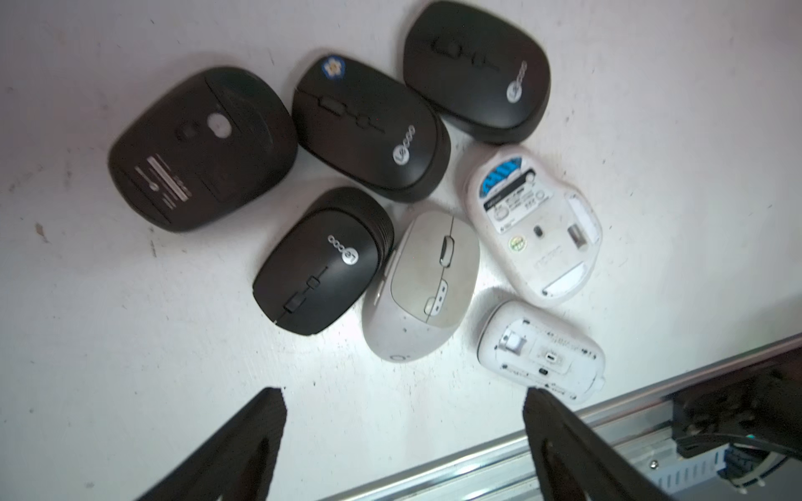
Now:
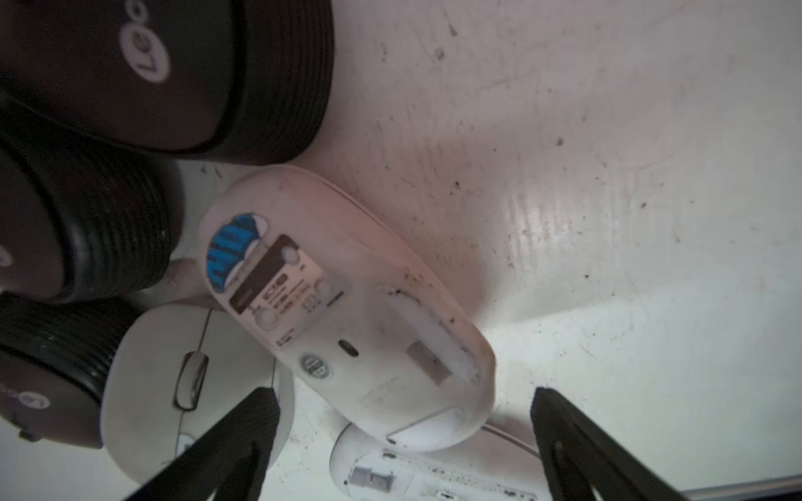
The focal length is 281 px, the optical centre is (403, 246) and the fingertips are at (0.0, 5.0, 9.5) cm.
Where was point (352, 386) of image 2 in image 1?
[533, 255]
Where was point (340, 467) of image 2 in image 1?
[494, 334]
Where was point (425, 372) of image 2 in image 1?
[574, 242]
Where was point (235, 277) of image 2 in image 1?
[495, 189]
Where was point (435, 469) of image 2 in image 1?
[549, 332]
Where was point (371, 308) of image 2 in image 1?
[560, 205]
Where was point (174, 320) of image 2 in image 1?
[438, 219]
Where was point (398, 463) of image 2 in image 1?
[530, 328]
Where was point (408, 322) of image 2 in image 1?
[574, 212]
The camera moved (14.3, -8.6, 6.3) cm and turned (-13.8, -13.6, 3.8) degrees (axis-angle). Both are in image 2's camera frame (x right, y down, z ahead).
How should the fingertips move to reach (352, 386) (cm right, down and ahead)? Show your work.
In image 1: (533, 255)
Lens distortion: small
Without the rotation = (533, 255) rotated by (13.8, 13.6, -3.8) degrees = (629, 169)
Shift in x = 629 - 352 = 277 px
Pixels from centre = 629 - 403 = 226 px
Depth = (focal length * move right - pixels from centre * move ahead) / shift = (281 * 14.3 - 226 * 6.3) / 277 = (4018.3 - 1423.8) / 277 = 2594.5 / 277 = 9.4 cm
Right of the camera ~ -1.7 cm
Down from the camera ~ 4.4 cm
Offset = (right, down, depth) - fingertips = (-1.7, 4.4, 9.4) - (0.0, 5.0, 9.5) = (-1.7, -0.6, -0.1) cm
If I closed now, would that point be between the fingertips? yes
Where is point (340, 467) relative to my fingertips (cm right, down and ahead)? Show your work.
In image 1: (494, 334)
Lens distortion: small
Without the rotation = (494, 334) rotated by (13.8, 13.6, -3.8) degrees = (573, 260)
Shift in x = 573 - 340 = 233 px
Pixels from centre = 573 - 403 = 170 px
Depth = (focal length * move right - pixels from centre * move ahead) / shift = (281 * 14.3 - 170 * 6.3) / 233 = (4018.3 - 1071) / 233 = 2947.3 / 233 = 12.6 cm
Right of the camera ~ -2.8 cm
Down from the camera ~ 9.3 cm
Offset = (right, down, depth) - fingertips = (-2.8, 9.3, 12.6) - (0.0, 5.0, 9.5) = (-2.8, 4.3, 3.1) cm
If I closed now, would that point be between the fingertips? no
